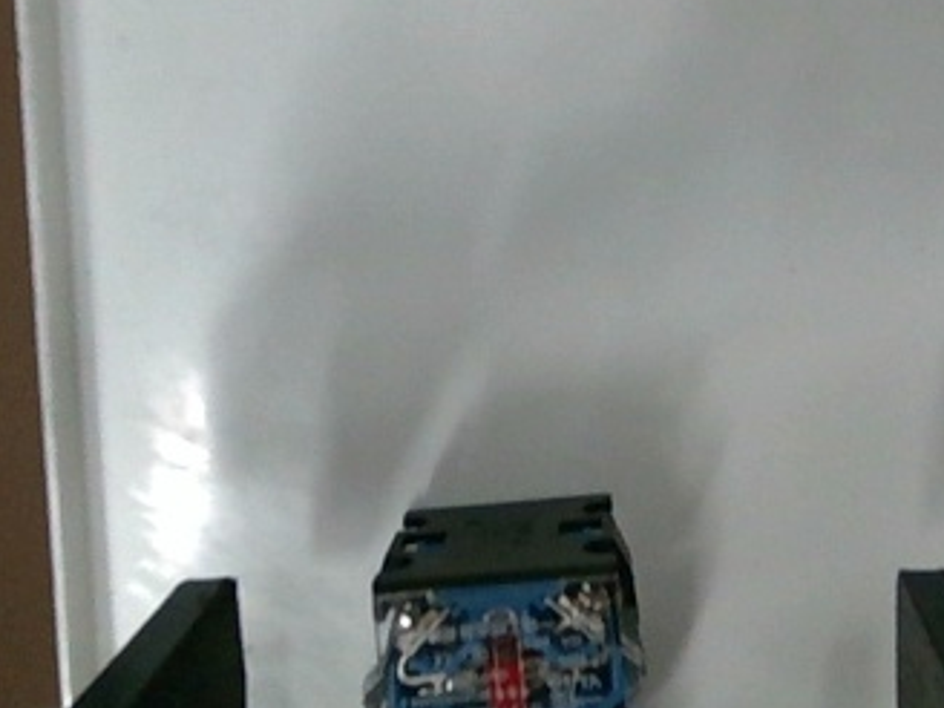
Distance from the claw tips to the button at (507, 669) is estimated at 0.02 m.
